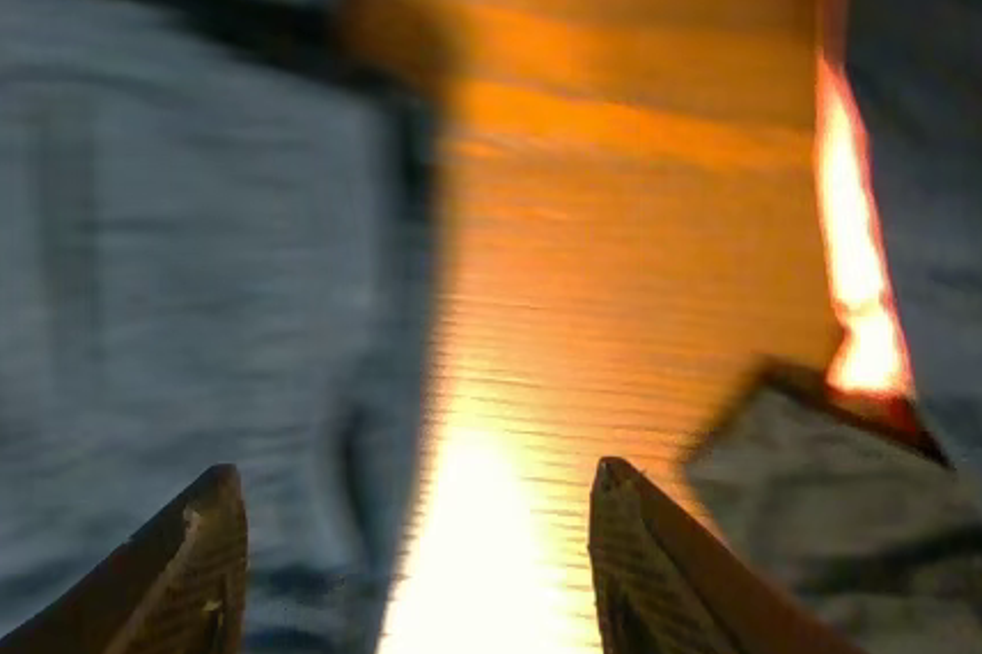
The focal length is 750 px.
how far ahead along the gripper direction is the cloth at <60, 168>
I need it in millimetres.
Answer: 180 mm ahead.
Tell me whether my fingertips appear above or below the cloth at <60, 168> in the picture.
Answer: In the picture, the fingertips are below the cloth at <60, 168>.
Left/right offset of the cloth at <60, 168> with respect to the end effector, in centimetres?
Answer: For the cloth at <60, 168>: 12.7 cm to the left.
